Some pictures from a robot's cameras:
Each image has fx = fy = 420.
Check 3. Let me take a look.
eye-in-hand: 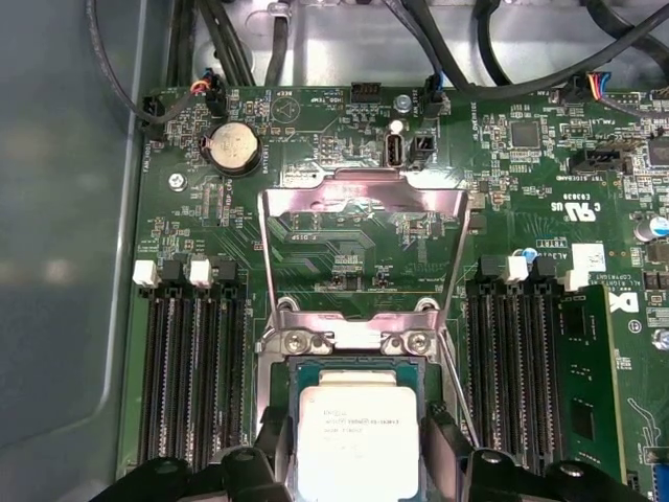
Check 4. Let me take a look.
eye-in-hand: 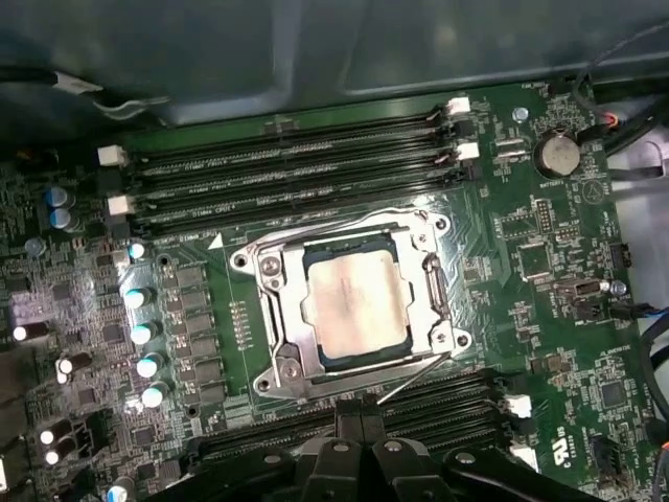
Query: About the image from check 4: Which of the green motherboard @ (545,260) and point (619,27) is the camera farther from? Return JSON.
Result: {"answer": "green motherboard @ (545,260)"}
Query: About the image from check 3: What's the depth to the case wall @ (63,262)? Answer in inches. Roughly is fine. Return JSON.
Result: {"answer_in": 5}
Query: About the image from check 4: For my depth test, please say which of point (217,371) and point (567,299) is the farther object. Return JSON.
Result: {"answer": "point (567,299)"}
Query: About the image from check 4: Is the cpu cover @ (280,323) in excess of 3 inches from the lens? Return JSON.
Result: {"answer": true}
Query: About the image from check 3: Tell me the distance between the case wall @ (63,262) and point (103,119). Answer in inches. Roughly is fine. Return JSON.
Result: {"answer_in": 2}
